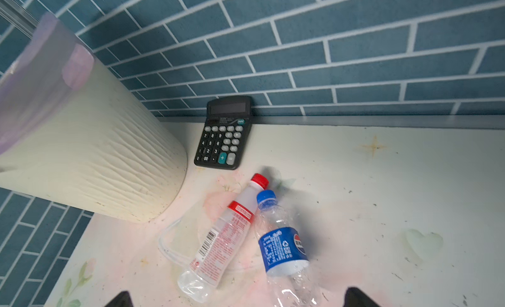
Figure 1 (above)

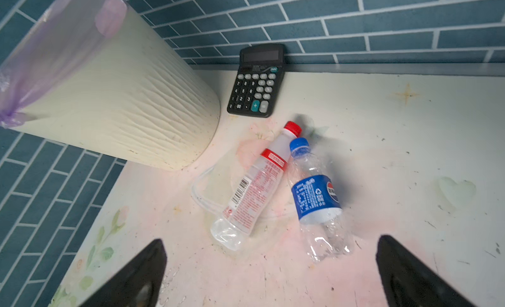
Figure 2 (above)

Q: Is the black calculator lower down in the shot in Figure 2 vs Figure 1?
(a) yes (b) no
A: (b) no
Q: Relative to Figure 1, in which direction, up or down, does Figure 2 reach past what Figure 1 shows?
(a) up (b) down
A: (b) down
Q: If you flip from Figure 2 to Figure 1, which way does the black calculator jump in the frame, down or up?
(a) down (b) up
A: (a) down
